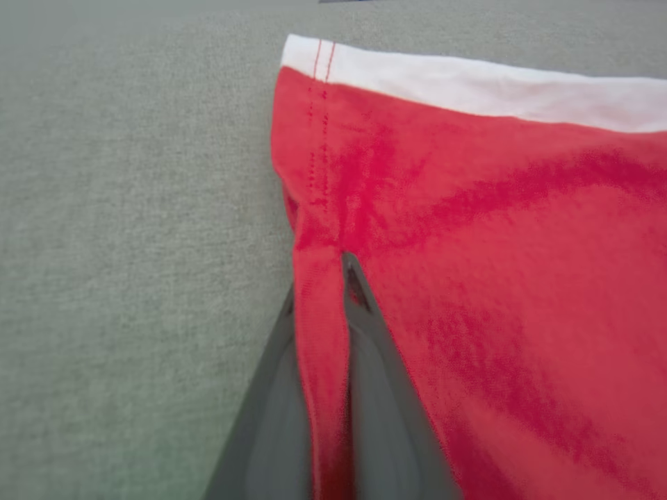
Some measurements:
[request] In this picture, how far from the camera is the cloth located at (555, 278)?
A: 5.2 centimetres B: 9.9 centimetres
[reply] B
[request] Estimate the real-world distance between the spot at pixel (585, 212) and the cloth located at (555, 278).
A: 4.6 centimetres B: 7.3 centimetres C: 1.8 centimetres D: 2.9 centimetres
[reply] D
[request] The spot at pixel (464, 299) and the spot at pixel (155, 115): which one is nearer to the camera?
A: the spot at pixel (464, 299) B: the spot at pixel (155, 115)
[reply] A
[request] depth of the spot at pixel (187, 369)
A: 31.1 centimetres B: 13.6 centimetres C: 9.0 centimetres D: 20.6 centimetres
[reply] C
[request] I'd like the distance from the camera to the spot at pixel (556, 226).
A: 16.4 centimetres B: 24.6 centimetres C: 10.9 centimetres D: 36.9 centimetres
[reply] C
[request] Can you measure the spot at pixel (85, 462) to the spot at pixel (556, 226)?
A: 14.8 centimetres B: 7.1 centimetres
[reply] A
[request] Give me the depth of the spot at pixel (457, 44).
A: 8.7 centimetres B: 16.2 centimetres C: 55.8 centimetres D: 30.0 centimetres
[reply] B
